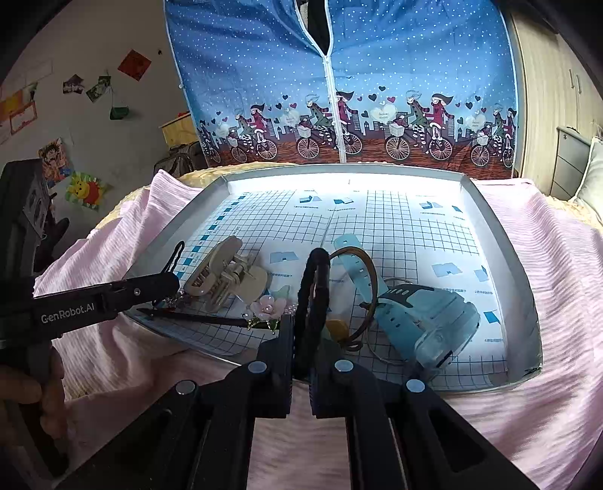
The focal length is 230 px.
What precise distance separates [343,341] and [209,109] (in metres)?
1.183

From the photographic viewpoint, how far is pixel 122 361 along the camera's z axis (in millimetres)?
150

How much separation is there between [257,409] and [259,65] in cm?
105.7

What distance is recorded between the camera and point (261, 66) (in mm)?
679

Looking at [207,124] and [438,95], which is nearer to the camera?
[438,95]

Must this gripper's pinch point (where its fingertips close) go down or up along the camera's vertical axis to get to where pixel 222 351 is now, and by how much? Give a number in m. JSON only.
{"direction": "down", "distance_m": 0.025}

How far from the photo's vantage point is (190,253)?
24.7 centimetres

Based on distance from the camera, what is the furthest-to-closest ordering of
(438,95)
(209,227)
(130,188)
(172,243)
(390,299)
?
(130,188)
(438,95)
(209,227)
(172,243)
(390,299)

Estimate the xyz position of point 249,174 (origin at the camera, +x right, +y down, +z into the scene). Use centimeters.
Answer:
(-7.0, -12.9, 31.8)

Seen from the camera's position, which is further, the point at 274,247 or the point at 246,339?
the point at 274,247

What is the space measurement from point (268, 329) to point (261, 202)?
18.8 cm

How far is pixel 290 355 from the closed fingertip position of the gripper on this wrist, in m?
0.046

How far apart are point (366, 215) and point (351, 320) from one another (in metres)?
0.128

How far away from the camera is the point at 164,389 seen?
0.433ft

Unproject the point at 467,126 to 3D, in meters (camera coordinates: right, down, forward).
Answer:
(0.617, -0.492, 0.559)

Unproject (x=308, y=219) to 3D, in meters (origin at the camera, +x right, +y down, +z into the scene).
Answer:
(0.011, -0.047, 0.249)

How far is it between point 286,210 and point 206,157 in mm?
1126

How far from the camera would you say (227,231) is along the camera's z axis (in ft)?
0.858

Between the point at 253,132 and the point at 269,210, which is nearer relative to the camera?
the point at 269,210

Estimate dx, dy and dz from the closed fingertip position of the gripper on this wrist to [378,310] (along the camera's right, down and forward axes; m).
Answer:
(0.052, -0.005, 0.015)

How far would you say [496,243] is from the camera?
148 mm

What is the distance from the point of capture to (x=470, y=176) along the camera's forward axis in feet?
2.259

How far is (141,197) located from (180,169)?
937 millimetres

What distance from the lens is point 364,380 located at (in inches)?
2.68

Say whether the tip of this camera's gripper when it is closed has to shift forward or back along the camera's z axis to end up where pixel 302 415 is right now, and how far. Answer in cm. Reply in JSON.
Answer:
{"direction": "back", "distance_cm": 2.0}

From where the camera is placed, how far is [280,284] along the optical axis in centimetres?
18.8

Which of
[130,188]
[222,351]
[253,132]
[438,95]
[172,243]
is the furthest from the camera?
[130,188]
